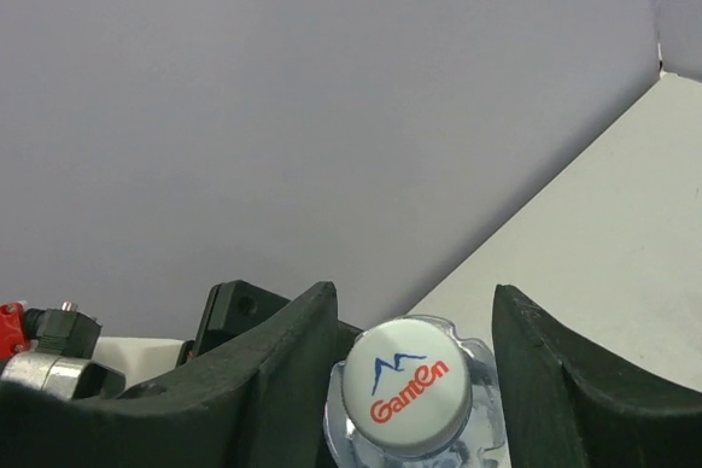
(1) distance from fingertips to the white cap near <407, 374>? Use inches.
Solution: About 1.1in from the white cap near <407, 374>.
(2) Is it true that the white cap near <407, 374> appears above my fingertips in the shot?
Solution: No.
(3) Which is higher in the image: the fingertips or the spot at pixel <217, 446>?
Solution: The fingertips are higher in the image.
